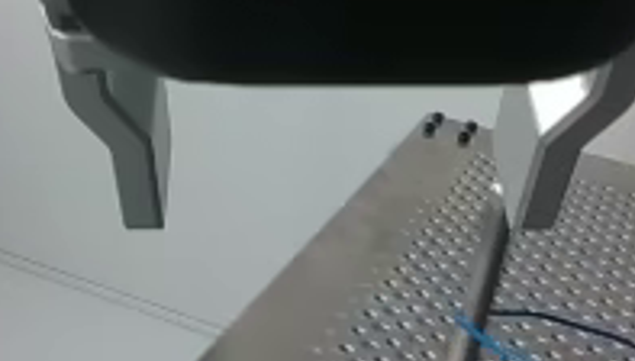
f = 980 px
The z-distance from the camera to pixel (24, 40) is 5 feet.
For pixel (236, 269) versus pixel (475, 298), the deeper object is pixel (236, 269).
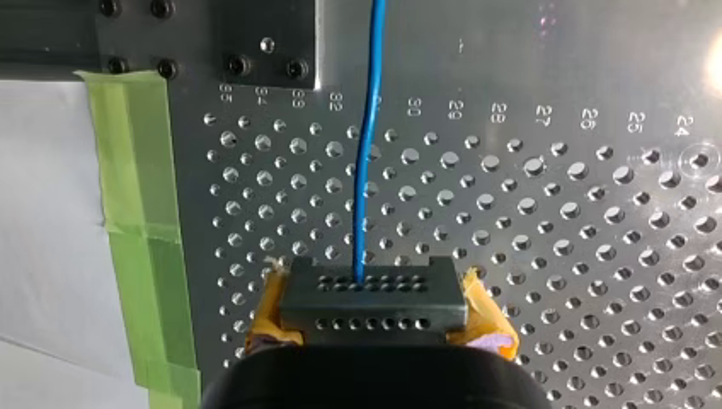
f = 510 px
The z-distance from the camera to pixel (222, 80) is 1 foot.
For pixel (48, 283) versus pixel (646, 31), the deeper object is pixel (48, 283).
